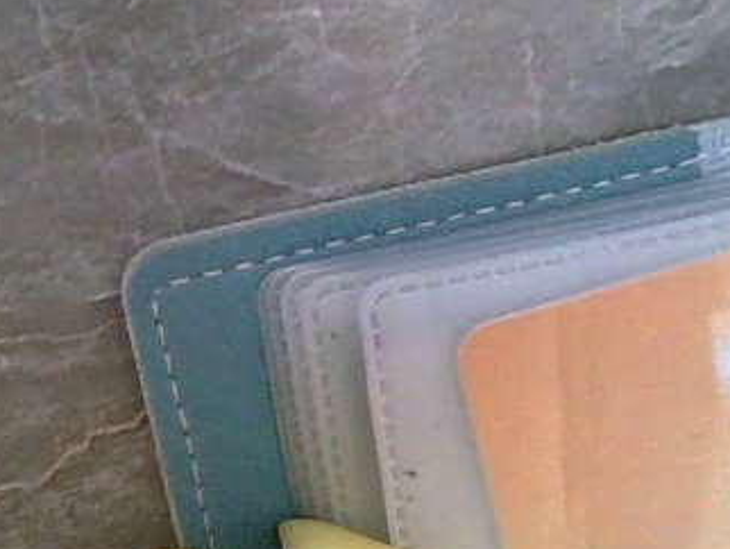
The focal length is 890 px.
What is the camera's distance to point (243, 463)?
0.089 metres

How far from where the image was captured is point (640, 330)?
0.290ft

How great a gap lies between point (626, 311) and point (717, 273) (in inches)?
0.40

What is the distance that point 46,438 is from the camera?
0.278 feet

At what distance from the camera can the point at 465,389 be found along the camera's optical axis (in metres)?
0.084

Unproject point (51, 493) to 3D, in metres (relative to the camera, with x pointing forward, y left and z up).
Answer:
(0.086, 0.031, -0.022)

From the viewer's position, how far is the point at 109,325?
83 mm

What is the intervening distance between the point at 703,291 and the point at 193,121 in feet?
0.167

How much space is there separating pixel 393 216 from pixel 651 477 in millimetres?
36

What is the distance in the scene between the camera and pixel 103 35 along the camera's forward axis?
0.248ft

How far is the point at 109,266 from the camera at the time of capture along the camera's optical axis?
82 mm

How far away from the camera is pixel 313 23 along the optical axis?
8.1 cm

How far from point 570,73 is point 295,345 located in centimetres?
3.8

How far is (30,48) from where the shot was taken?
0.074m

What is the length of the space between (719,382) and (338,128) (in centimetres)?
4.5

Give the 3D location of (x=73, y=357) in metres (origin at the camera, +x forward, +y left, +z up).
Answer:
(0.083, 0.028, -0.008)

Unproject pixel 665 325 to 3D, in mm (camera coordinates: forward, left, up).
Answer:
(89, -28, -5)
